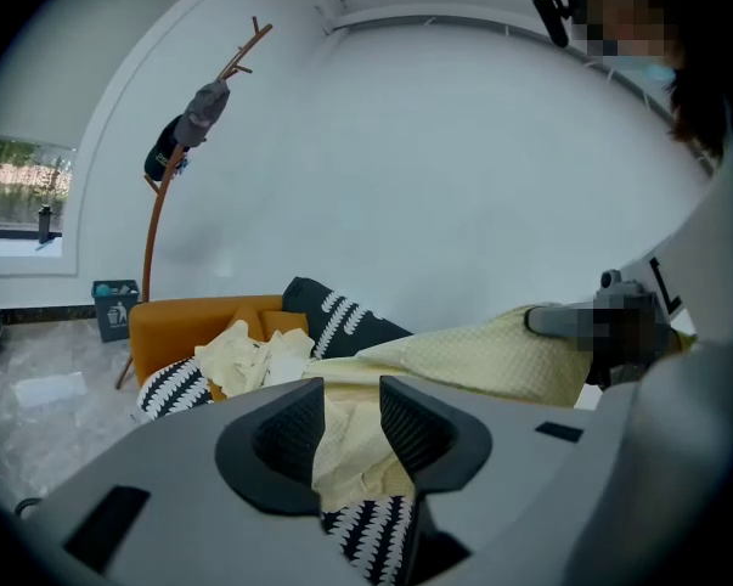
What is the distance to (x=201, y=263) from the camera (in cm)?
91.7

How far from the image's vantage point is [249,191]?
3.198ft

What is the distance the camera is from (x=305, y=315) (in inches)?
28.86

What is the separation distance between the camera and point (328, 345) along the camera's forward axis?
0.696 meters

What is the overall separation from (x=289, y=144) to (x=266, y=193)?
0.350m

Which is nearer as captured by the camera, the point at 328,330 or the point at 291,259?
the point at 328,330

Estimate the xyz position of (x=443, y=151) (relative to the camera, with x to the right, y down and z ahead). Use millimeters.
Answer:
(333, -597, 636)

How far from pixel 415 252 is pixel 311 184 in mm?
629

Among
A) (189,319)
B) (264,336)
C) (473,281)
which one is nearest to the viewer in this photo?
(189,319)

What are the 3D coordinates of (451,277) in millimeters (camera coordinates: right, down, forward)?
(314, -55, 647)

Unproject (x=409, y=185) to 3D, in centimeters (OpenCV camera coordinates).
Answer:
(18.0, -44.3, 68.6)

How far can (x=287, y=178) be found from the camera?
0.882 metres

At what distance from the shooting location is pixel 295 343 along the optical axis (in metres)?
0.506

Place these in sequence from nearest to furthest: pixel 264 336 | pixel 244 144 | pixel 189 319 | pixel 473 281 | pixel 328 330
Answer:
pixel 189 319
pixel 264 336
pixel 473 281
pixel 328 330
pixel 244 144

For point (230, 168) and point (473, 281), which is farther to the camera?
point (230, 168)

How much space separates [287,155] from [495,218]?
1138 mm

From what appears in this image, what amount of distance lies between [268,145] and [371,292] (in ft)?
3.940

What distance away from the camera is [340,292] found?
785 millimetres

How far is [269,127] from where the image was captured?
0.859 m

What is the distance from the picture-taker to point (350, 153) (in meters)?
0.761

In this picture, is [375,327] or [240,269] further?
[240,269]

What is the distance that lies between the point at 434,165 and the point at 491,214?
303 millimetres

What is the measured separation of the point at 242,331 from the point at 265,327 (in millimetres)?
200
